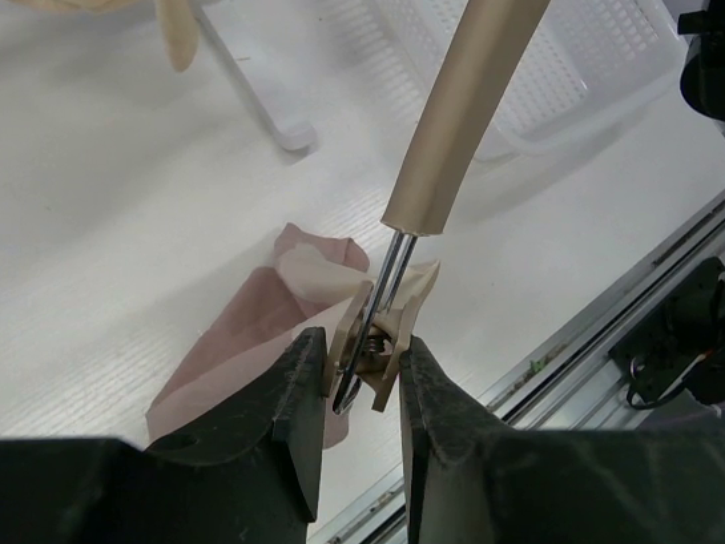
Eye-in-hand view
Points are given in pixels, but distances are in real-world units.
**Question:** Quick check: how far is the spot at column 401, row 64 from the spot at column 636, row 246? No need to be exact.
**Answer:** 333 mm

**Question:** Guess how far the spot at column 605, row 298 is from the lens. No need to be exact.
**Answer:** 552 mm

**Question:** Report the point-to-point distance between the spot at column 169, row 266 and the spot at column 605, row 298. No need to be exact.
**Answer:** 441 mm

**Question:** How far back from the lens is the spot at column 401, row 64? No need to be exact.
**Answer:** 547 mm

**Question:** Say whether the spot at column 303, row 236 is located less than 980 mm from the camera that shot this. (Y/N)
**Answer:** Y

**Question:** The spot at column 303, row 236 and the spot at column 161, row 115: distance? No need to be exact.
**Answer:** 163 mm

